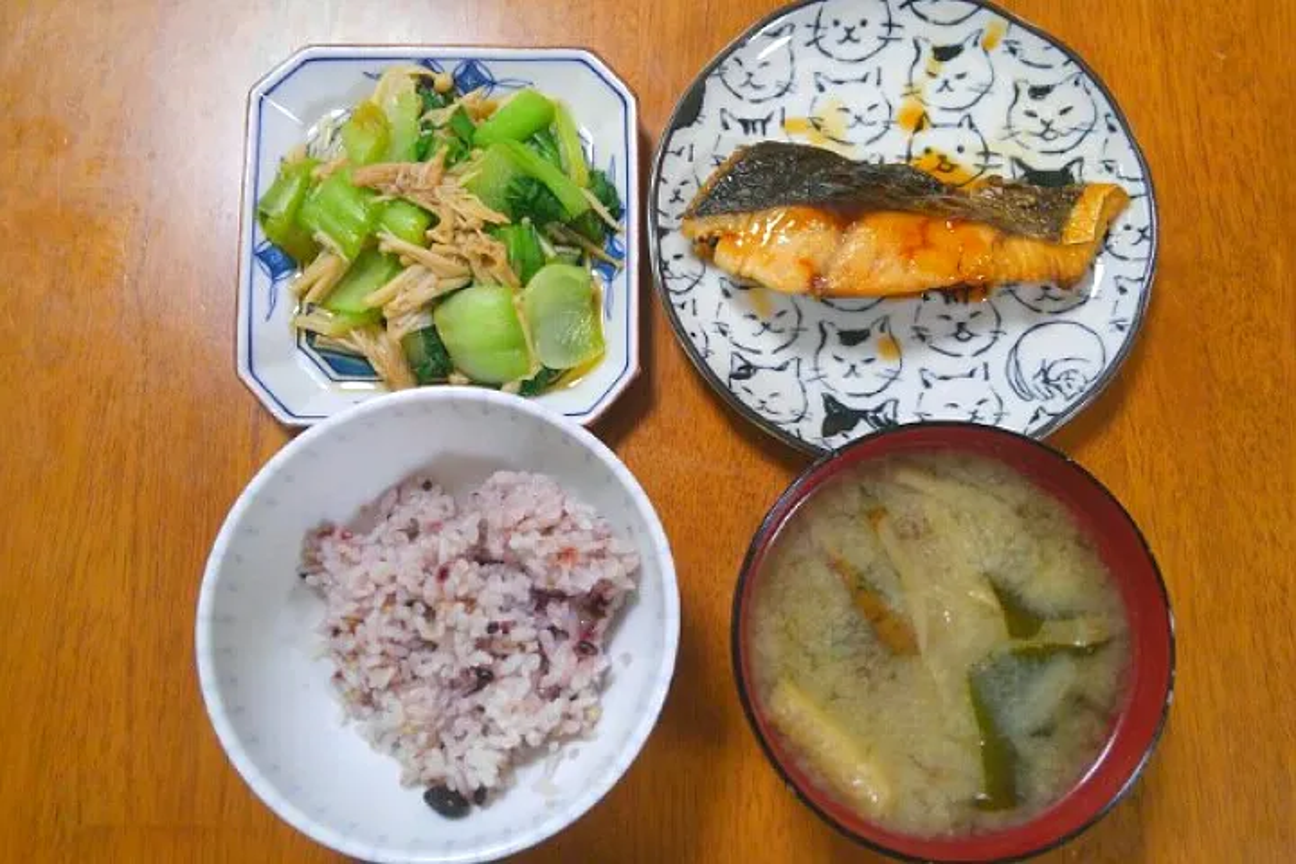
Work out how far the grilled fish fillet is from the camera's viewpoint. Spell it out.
Fifty centimetres
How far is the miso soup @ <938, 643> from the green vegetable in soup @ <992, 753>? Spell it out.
Three centimetres
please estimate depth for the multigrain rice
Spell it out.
Forty-two centimetres
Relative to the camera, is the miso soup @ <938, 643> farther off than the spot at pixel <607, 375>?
No
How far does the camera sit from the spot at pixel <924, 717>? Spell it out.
Forty-one centimetres
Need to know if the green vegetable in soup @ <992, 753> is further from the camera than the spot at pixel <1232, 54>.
No
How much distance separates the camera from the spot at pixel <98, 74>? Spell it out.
Fifty-three centimetres
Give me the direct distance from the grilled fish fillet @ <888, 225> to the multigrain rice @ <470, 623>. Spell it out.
Eighteen centimetres
